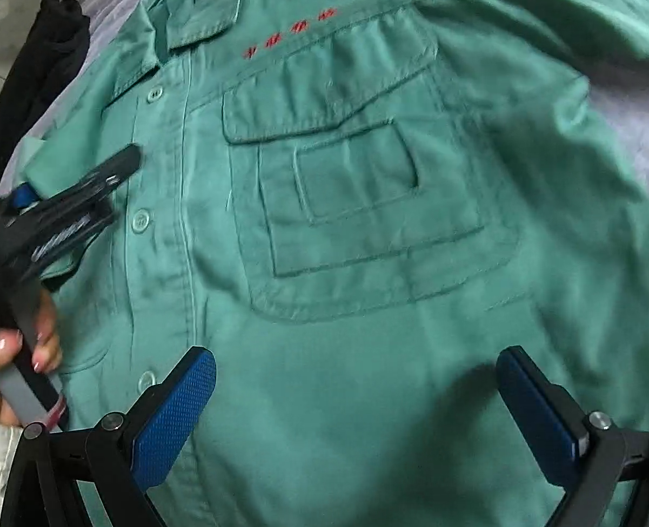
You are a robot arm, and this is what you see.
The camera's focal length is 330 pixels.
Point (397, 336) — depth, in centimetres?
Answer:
14.3 centimetres.
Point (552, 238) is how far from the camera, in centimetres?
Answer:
12.4 centimetres.
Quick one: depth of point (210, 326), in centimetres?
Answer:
18.1 centimetres.
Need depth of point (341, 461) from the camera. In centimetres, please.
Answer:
13.7 centimetres.
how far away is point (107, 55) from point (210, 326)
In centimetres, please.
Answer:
39.0 centimetres.
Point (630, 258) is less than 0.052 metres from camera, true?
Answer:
No.
